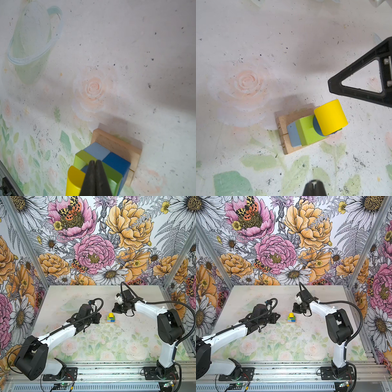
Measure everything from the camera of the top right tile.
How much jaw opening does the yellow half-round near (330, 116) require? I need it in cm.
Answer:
3.0
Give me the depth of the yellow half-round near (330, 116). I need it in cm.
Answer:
17.3
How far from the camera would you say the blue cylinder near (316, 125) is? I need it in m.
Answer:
0.191
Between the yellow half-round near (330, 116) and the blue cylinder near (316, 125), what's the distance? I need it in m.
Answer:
0.026
